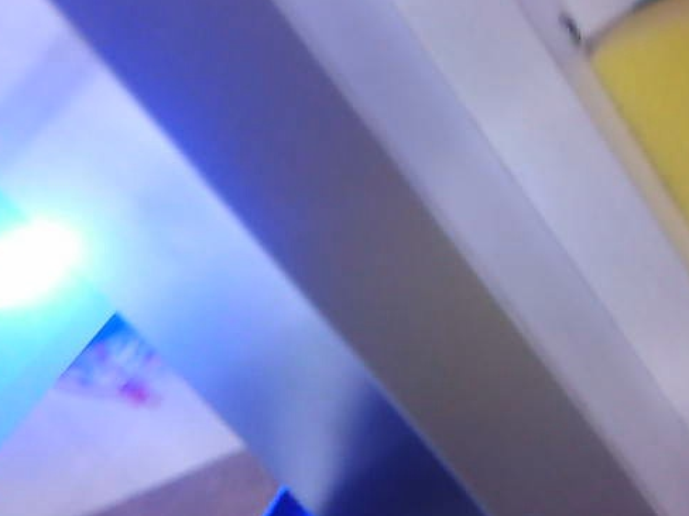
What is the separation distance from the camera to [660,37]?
0.130m

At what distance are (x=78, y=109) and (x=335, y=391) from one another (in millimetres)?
41

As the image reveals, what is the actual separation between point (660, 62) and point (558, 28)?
0.037 m

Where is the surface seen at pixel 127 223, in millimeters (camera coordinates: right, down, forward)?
(-24, -4, 72)

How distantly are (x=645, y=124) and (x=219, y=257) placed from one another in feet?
0.365

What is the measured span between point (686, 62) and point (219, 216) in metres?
0.108

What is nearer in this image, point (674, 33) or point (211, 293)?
point (211, 293)

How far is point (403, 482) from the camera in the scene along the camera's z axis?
0.247ft

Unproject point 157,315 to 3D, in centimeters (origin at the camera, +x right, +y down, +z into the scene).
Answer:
(-2.2, 0.7, 7.6)

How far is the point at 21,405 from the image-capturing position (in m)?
0.329

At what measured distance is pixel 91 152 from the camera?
0.070 meters

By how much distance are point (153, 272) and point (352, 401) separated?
2.7cm

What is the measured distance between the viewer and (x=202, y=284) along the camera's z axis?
0.237ft

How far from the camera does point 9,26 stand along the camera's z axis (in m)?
0.068

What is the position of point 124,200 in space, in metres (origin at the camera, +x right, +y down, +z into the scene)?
(-0.024, -0.006, 0.071)

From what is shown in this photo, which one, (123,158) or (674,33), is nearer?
(123,158)

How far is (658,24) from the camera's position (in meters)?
0.132

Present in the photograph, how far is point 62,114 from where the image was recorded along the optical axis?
70mm

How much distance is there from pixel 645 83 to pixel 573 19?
1.46 inches

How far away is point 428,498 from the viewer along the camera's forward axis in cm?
7.5
